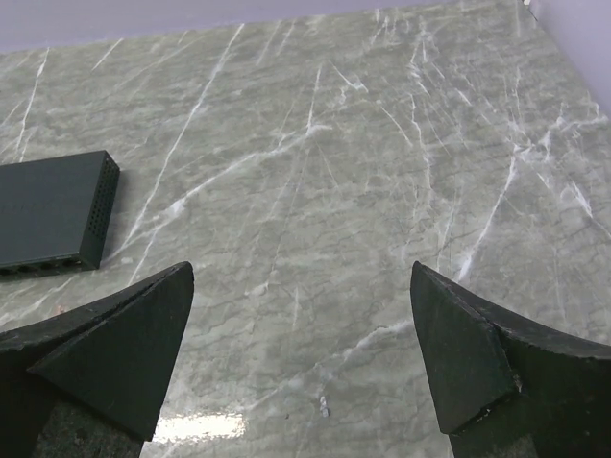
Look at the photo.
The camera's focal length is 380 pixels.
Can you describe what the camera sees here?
The view looks down on a grey marble-patterned surface with white veins, bordered by pale walls at the back and right. A dark box-shaped device sits at the left edge, and the gripper's two black fingers reach in from the bottom corners. Most of the surface is empty, with a bright patch of reflected light near the bottom.

Tell me how far it is between the switch at x=51, y=212 and the spot at pixel x=341, y=180. No need to be exact. Answer in a sentence.
The actual distance between the switch at x=51, y=212 and the spot at pixel x=341, y=180 is close to 22 centimetres.

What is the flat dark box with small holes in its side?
It looks like a small electronic device, possibly a network switch, with a vented side and a row of openings along one edge.

Are the camera and the spot at pixel x=216, y=394 more than 10 centimetres apart? Write 1 for yes and 0 for no.
1

Tell me how far into the scene the switch at x=51, y=212 sits, measured from the camera. No need to be exact. Answer in a sentence.
Relative to the camera, the switch at x=51, y=212 sits at a depth of 28 centimetres.

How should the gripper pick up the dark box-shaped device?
Grip it gently by two opposite sides, keeping the fingers clear of the row of openings along its front edge.

